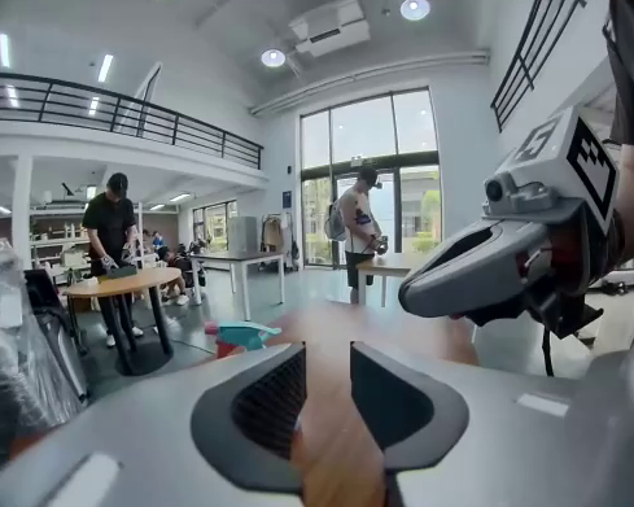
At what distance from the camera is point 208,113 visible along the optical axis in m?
3.596

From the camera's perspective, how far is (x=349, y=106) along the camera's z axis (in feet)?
13.602

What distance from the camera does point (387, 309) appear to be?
27.21 inches

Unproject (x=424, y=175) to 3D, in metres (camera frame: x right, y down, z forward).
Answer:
(2.301, -1.675, 3.675)

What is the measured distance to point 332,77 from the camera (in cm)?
346.0

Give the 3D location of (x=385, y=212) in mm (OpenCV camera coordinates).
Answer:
(1526, -926, 4138)

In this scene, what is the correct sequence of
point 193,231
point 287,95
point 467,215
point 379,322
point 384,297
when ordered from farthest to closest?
point 193,231 → point 287,95 → point 467,215 → point 384,297 → point 379,322

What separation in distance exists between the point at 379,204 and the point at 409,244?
1120 mm

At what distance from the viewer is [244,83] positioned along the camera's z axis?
3957mm

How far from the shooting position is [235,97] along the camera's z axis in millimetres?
4000

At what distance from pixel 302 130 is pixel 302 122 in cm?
23.8

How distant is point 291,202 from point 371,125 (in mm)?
2754

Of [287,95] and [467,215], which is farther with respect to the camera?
[287,95]

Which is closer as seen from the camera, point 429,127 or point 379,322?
point 379,322

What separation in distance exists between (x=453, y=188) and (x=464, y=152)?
798 millimetres

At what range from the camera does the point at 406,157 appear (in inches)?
148.38

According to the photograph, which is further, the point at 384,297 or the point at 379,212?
the point at 379,212

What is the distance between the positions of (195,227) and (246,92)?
4521mm

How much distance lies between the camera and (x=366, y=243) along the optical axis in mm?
1687

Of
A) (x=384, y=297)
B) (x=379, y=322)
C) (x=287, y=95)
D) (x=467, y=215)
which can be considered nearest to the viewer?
(x=379, y=322)

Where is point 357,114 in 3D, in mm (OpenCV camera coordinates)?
(947, -3394, 4093)

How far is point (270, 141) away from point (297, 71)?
1992 millimetres

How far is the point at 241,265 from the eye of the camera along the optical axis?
2132mm
